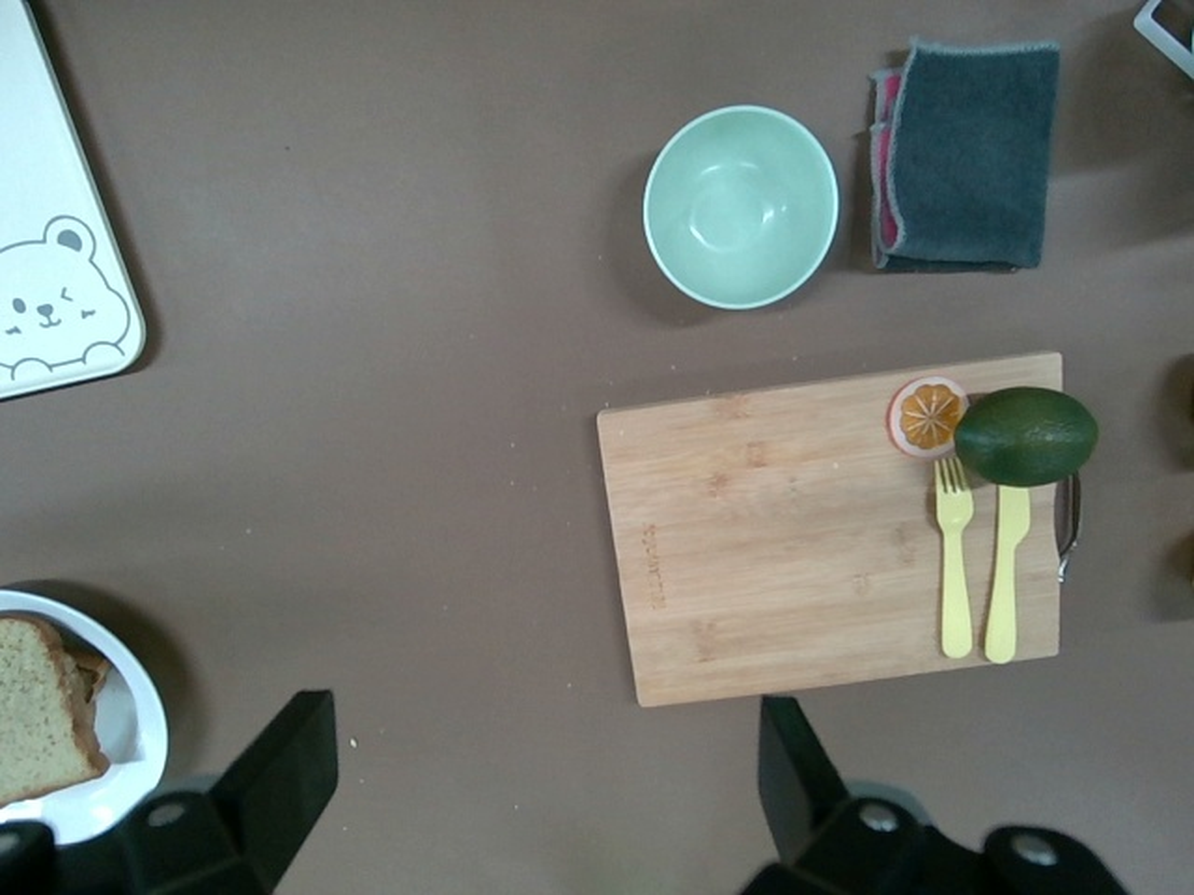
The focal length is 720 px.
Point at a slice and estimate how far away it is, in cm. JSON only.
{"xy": [51, 754], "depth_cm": 52.8}
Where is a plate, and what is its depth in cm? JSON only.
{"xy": [131, 716], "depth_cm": 57.5}
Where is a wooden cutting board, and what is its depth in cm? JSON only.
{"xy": [777, 539], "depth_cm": 53.4}
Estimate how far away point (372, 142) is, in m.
0.488
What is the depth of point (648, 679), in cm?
56.2
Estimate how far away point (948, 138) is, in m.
0.464
